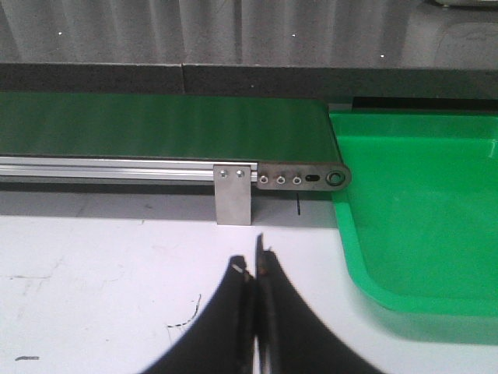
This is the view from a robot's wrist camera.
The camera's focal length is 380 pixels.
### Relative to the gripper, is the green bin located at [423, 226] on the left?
No.

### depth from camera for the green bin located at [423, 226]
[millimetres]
366 millimetres.

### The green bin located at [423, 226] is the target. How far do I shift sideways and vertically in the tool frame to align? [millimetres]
163 millimetres right, 100 millimetres down.

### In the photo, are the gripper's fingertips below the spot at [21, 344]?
No.

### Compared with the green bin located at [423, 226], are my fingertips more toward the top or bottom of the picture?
Bottom.

